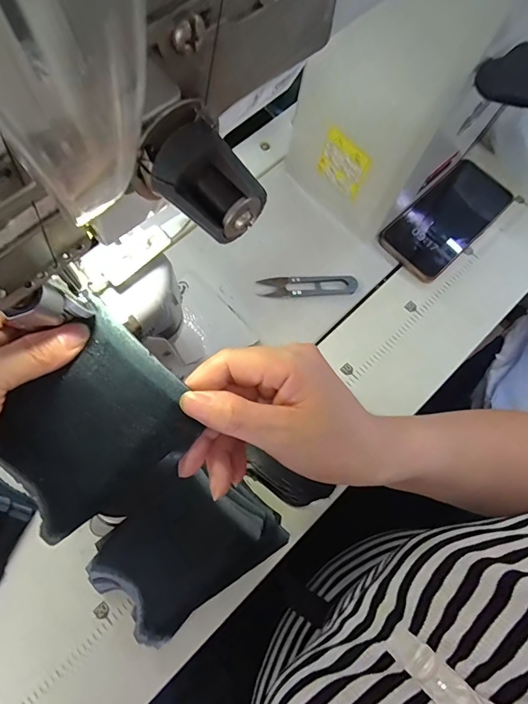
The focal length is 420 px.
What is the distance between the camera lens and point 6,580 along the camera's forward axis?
0.354 metres

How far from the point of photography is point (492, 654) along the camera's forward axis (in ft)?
0.620

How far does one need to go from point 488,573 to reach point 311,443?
0.108m

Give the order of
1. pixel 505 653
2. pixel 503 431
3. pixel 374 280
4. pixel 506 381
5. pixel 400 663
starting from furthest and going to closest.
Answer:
pixel 506 381 > pixel 374 280 > pixel 503 431 > pixel 400 663 > pixel 505 653

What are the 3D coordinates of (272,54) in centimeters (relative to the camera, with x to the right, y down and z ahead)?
(0.2, -8.1, 11.4)

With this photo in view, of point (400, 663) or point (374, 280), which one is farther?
point (374, 280)

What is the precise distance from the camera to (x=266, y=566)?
0.357 meters

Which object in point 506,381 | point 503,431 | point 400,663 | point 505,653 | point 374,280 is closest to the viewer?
point 505,653

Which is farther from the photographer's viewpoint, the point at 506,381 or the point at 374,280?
the point at 506,381

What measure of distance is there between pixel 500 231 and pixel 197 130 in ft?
1.575

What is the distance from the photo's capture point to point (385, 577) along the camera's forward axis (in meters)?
0.252

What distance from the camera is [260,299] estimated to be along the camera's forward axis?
427mm

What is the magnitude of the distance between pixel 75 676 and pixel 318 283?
398 millimetres

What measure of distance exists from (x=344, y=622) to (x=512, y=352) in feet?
1.689

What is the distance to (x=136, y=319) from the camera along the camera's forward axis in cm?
23.4

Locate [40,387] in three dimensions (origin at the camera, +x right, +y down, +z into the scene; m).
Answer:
(-0.116, 0.018, 0.216)

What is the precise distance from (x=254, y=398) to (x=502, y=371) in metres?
0.508

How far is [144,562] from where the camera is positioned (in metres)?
0.333

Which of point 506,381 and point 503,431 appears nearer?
point 503,431

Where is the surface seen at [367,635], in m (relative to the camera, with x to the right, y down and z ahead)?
(0.057, 0.157, 0.231)

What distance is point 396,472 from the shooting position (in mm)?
241

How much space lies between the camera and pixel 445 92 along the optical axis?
0.932 feet

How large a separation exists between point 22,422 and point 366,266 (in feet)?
1.167
